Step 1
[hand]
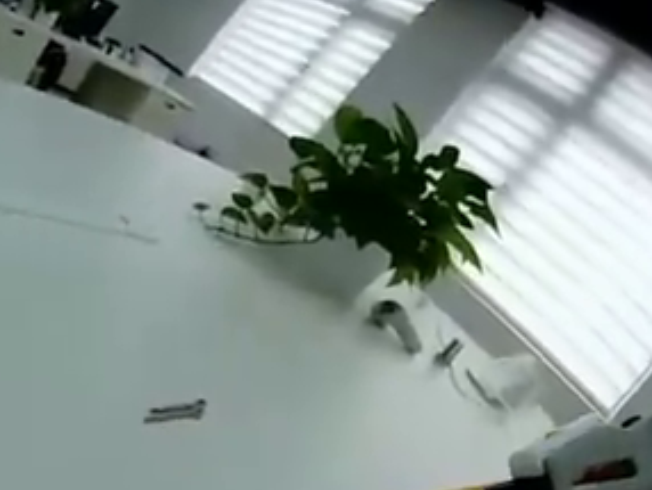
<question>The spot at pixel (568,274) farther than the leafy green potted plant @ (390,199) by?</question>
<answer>137.7 cm</answer>
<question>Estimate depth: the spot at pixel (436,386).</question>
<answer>82.5 cm</answer>
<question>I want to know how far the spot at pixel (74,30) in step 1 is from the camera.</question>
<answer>282.3 cm</answer>
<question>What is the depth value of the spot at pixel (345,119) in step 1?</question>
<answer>90.5 cm</answer>
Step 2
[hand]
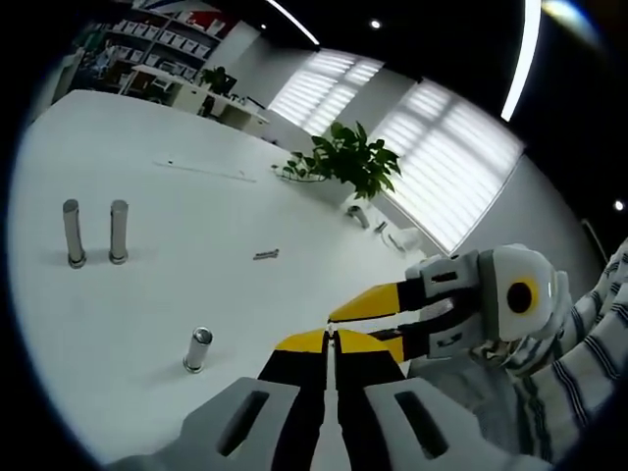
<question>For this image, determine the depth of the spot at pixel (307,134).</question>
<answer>298.8 cm</answer>
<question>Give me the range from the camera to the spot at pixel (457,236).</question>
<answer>204.7 cm</answer>
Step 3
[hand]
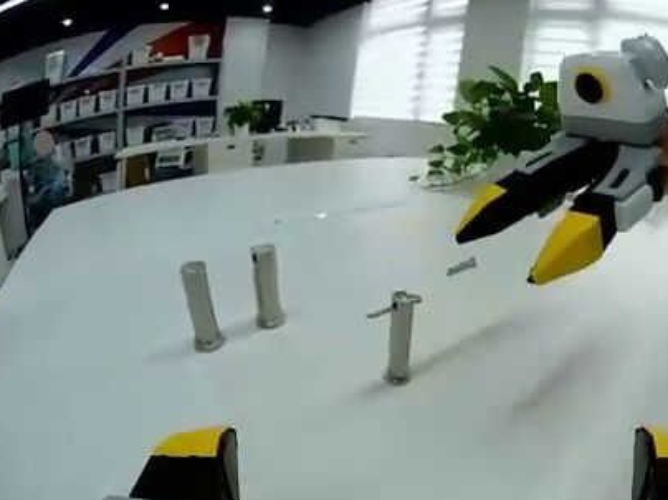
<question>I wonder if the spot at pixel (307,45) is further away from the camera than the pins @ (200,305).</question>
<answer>Yes</answer>
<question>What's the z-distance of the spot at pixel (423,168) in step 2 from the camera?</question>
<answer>218.3 cm</answer>
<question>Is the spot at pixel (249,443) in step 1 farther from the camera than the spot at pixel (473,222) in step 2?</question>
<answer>No</answer>
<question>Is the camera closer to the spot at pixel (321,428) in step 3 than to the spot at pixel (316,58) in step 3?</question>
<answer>Yes</answer>
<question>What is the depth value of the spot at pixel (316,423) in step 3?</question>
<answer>18.5 cm</answer>
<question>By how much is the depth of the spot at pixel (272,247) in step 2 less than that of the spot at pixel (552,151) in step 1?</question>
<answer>203.7 cm</answer>
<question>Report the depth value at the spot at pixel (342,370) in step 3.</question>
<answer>22.9 cm</answer>
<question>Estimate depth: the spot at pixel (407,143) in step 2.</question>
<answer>224.9 cm</answer>
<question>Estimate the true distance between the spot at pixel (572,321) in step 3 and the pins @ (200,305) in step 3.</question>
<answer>32.7 cm</answer>
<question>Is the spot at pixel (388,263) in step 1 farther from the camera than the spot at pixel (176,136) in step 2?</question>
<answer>Yes</answer>
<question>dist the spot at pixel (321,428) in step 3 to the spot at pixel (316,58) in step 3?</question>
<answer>555.8 cm</answer>
